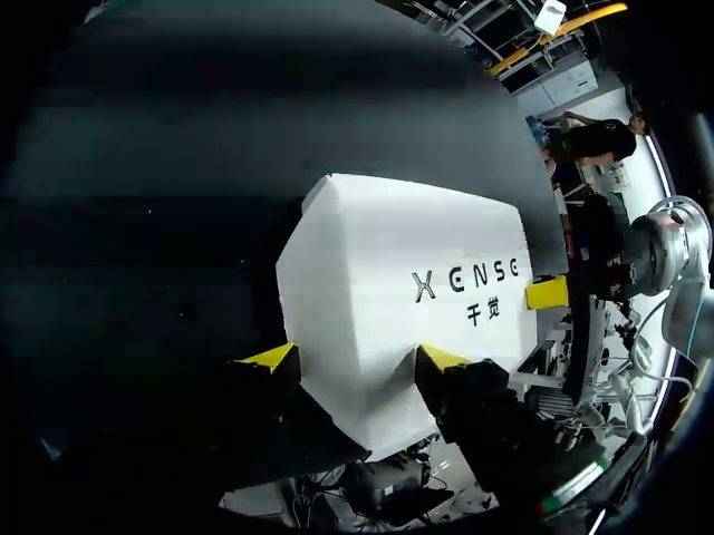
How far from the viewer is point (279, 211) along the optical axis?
0.129 m

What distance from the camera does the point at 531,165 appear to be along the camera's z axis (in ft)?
1.223

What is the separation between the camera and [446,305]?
123 mm

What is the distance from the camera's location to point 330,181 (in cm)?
10.5

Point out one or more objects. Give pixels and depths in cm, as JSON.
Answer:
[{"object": "box", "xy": [379, 280], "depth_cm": 10.6}]

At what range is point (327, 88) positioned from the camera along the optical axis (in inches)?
6.22

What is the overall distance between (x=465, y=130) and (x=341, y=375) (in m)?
0.301

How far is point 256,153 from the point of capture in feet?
0.412

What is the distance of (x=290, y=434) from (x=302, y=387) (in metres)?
0.035

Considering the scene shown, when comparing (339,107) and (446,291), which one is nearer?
(446,291)

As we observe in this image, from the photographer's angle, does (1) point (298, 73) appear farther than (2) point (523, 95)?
No

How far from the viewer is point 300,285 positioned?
112 millimetres

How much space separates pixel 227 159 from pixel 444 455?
1.827m

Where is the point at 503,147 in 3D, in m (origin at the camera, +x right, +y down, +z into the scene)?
(0.239, -0.189, 0.303)

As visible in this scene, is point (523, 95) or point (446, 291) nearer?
point (446, 291)

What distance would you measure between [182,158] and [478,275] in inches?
7.92

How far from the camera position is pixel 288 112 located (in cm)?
13.9

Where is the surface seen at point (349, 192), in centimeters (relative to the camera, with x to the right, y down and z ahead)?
(-0.4, -3.2, 10.6)
